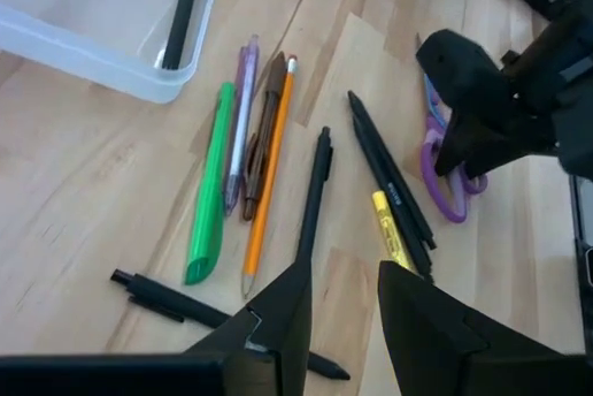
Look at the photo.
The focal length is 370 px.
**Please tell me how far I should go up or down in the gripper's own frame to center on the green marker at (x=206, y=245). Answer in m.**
Down by 0.044 m

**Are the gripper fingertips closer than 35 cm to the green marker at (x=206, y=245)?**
Yes

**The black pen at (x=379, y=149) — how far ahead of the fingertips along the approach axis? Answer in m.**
0.233 m

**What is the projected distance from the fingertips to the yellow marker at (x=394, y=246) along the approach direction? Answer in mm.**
179 mm

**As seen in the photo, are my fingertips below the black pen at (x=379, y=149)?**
Yes

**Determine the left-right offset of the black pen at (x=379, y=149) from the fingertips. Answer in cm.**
Right by 4.9 cm

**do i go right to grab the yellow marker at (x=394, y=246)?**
Yes

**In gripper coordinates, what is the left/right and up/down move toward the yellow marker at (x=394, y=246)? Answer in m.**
Right by 0.056 m and down by 0.074 m

